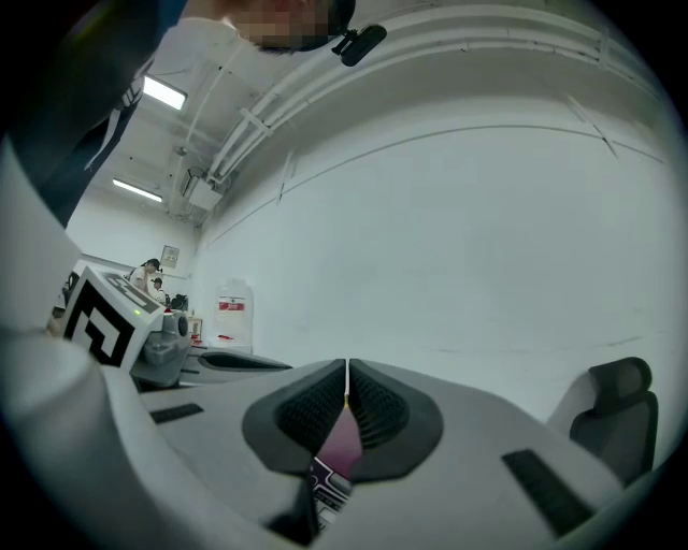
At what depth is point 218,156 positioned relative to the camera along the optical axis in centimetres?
146.5

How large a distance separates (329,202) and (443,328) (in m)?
0.941

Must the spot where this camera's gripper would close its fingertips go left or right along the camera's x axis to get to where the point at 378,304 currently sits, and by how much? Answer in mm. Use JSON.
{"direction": "right", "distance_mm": 146}

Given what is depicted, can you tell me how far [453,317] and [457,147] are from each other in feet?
2.775

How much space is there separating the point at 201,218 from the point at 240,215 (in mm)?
3318

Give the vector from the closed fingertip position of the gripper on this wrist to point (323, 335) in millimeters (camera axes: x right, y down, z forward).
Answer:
(-113, 249, 696)

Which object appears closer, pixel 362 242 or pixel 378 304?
pixel 378 304

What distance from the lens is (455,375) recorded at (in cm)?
46.1

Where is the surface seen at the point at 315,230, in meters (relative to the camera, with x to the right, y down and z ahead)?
(-0.198, -0.299, 1.006)

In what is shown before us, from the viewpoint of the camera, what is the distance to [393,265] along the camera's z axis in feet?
2.243

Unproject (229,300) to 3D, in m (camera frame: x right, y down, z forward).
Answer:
(-0.906, 0.179, 1.094)

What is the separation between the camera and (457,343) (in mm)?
488

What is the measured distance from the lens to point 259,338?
1.110 meters

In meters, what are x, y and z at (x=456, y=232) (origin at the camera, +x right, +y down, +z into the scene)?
(0.441, -0.180, 0.568)

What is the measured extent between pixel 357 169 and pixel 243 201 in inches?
78.38

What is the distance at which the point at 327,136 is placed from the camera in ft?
4.147

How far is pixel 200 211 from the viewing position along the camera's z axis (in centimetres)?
328.2

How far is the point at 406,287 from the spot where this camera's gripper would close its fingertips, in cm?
58.6

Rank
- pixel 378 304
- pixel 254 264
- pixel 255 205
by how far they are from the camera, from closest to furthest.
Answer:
pixel 378 304 < pixel 254 264 < pixel 255 205

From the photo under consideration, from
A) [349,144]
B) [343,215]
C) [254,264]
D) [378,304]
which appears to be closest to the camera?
[378,304]

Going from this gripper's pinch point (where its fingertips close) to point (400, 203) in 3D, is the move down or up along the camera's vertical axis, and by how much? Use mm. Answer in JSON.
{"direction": "up", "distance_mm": 411}

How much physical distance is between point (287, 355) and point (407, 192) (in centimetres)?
113.4

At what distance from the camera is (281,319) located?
1008 mm

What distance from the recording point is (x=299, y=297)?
0.953 m

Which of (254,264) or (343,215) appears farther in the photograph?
(254,264)

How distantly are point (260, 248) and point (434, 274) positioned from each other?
1.394 meters
